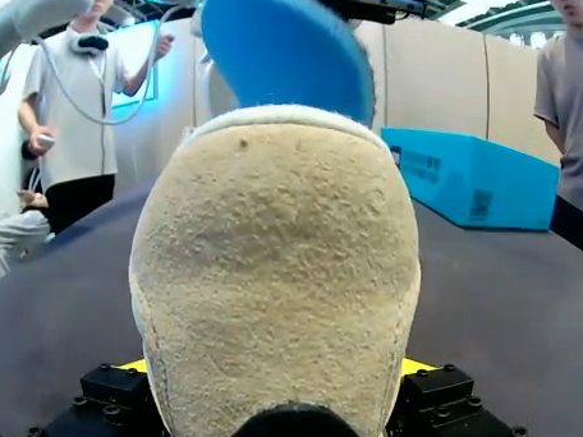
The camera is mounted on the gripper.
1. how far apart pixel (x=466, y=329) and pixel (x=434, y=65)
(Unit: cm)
202.7 centimetres
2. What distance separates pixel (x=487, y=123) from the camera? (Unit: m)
1.507 metres
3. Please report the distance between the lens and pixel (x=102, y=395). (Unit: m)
0.052 metres
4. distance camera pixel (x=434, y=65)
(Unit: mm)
1515 millimetres
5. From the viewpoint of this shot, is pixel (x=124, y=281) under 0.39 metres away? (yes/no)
yes
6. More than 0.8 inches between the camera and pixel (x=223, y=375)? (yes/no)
yes
